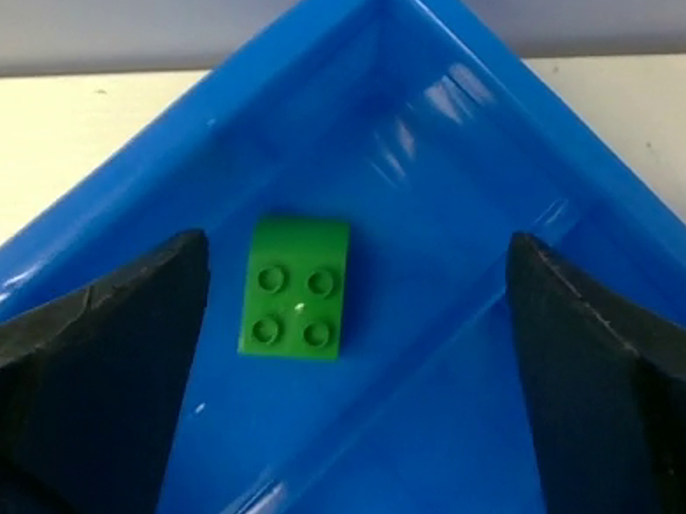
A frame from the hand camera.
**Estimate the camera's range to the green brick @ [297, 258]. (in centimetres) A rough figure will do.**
22 cm

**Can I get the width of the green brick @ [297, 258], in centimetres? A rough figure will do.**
3 cm

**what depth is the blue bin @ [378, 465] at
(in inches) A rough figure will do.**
9 in

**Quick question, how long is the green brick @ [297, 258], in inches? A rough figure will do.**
2 in

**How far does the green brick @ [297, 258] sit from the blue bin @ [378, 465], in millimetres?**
75 mm

